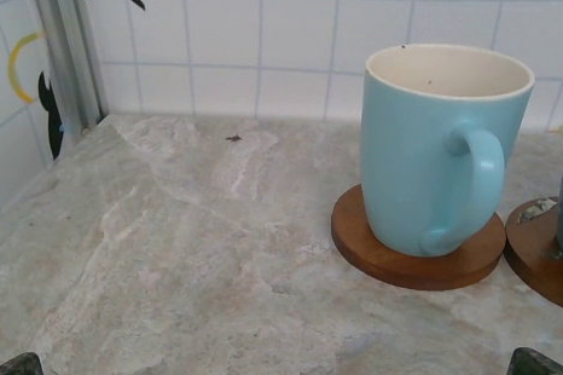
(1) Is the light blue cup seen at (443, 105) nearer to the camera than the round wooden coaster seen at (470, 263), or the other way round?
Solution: The light blue cup.
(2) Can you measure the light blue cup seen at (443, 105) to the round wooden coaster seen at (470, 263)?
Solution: Approximately 11 cm.
